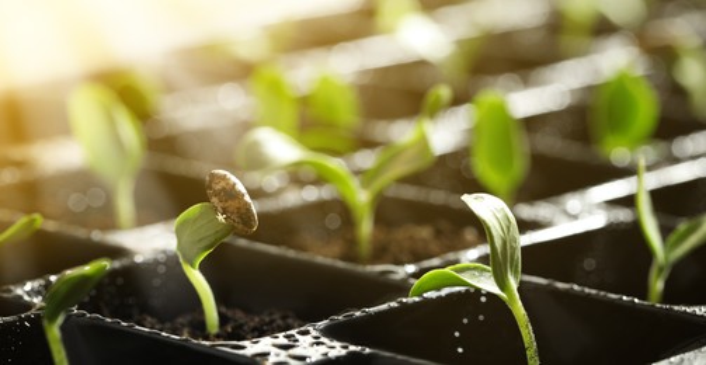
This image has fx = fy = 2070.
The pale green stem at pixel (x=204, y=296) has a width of 0.1 in.
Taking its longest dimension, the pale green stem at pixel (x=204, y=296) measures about 0.7 in.
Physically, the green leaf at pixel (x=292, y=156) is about 1.1 in in length.
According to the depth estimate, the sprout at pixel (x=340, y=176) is 19.4 in from the camera.
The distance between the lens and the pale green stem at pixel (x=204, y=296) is 17.4 in.
